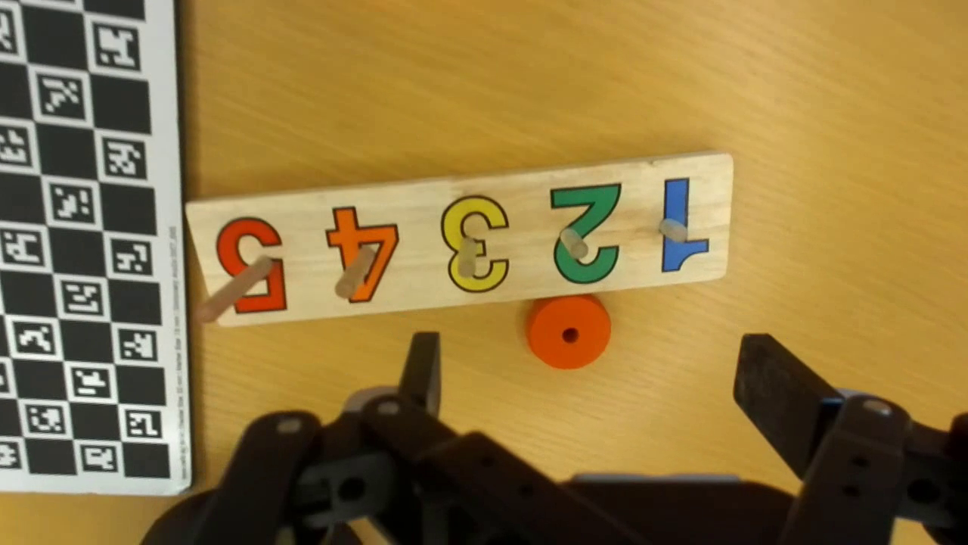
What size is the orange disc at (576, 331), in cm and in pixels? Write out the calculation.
Physical size ≈ 3.6 cm
Endpoints: (527, 335), (610, 330)
Apparent size = √((610 - 527)² + (335 - 330)²) = 83 px
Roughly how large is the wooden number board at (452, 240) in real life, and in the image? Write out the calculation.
Physical size ≈ 21.3 cm
Endpoints: (201, 264), (730, 215)
Apparent size = √((730 - 201)² + (264 - 215)²) = 531 px
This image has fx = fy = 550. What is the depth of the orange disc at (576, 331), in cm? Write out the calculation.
Depth = focal length × physical size / apparent size = 550 × 3.6 / 83 = 23.9 cm
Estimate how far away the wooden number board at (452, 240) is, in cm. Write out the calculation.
Depth = focal length × physical size / apparent size = 550 × 21.3 / 531 = 22.1 cm
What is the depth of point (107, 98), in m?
0.203
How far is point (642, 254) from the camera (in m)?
0.228
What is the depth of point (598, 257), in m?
0.227
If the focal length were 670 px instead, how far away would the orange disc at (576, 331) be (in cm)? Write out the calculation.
Depth = focal length × physical size / apparent size = 670 × 3.6 / 83 = 29.1 cm
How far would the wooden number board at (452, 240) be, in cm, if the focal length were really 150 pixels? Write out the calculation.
Depth = focal length × physical size / apparent size = 150 × 21.3 / 531 = 6.0 cm
